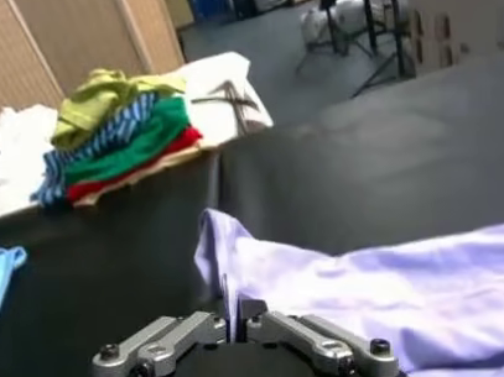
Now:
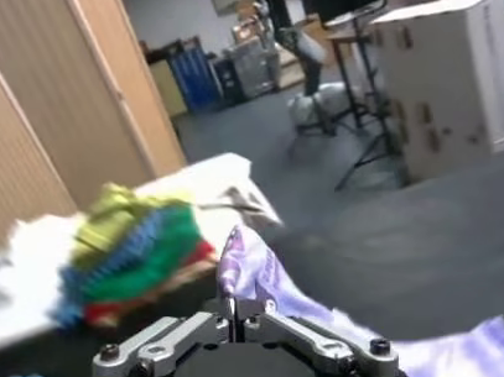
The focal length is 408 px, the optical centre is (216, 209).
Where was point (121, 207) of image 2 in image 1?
[106, 85]
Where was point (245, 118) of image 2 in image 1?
[255, 32]
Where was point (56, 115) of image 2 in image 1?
[49, 8]
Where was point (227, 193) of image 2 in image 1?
[221, 87]
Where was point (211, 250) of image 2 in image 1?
[199, 137]
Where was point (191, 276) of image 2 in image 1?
[173, 159]
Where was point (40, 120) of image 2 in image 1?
[32, 12]
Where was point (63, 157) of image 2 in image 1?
[58, 56]
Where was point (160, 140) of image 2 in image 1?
[161, 45]
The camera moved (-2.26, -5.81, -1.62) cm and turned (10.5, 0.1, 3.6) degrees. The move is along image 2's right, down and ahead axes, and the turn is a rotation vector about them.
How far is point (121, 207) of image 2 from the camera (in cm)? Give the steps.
Match in image 1: (106, 85)
Lens distortion: small
Without the rotation = (106, 85) rotated by (-10.5, -0.1, -3.6) degrees = (104, 170)
Shift in y = 170 - 207 = -37 px
Pixels from centre = 170 - 209 = -39 px
Depth = (focal length * move down - pixels from centre * move ahead) / shift = (408 * (-5.81) - (-39) * (-1.62)) / (-37) = (-2370.48 - 63.18) / (-37) = -2433.66 / (-37) = 65.8 cm
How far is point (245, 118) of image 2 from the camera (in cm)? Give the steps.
Match in image 1: (255, 32)
Lens distortion: small
Without the rotation = (255, 32) rotated by (-10.5, -0.1, -3.6) degrees = (244, 113)
Shift in y = 113 - 118 = -5 px, too small to triangulate
Depth by eye ≈ 515.5 cm
